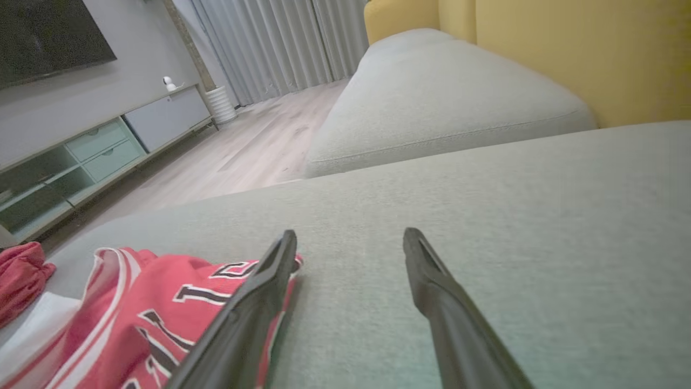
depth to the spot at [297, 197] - 33 centimetres
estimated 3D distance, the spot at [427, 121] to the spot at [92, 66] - 283 centimetres
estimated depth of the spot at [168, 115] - 225 centimetres
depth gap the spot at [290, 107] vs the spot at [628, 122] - 236 centimetres
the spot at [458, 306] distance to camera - 7 centimetres
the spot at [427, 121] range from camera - 50 centimetres
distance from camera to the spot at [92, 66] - 201 centimetres
